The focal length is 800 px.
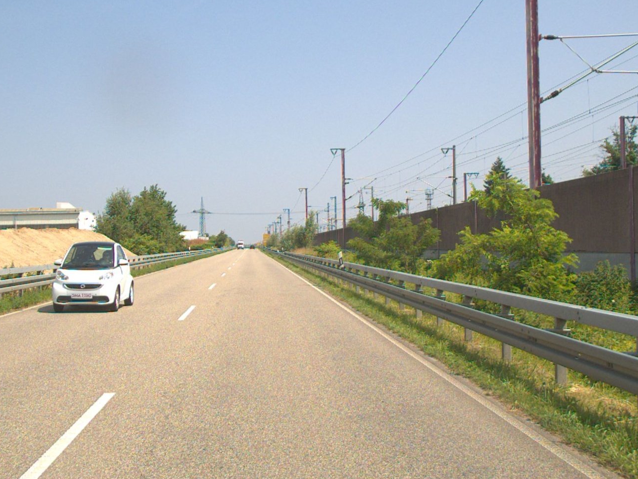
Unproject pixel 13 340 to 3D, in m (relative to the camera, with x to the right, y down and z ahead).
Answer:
(-4.89, 1.54, 12.57)

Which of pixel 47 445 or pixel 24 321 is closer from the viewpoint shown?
pixel 47 445

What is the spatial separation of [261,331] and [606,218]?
13.6 meters

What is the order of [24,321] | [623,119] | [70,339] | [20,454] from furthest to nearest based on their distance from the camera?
[623,119], [24,321], [70,339], [20,454]

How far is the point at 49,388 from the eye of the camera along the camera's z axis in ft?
27.8

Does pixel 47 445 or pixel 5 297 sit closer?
pixel 47 445

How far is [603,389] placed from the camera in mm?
8933

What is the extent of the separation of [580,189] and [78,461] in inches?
888

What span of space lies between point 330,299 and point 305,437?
16529 mm

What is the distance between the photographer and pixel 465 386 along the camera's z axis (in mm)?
9031

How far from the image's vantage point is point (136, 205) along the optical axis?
7498 cm

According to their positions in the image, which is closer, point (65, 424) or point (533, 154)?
point (65, 424)

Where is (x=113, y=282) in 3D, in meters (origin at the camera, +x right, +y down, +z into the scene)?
(-4.95, 1.00, 19.06)

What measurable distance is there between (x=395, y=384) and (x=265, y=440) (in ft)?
9.85

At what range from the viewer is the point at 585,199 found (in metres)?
25.2

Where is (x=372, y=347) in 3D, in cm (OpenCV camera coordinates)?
(82, 158, 1241)

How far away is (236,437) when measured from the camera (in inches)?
251

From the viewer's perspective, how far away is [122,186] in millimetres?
75968

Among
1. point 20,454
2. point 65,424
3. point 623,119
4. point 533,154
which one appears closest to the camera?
point 20,454

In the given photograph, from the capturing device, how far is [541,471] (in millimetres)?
5665

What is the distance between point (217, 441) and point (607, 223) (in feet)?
65.1

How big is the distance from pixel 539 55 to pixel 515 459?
25.5 metres

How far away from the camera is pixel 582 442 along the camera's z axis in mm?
6440
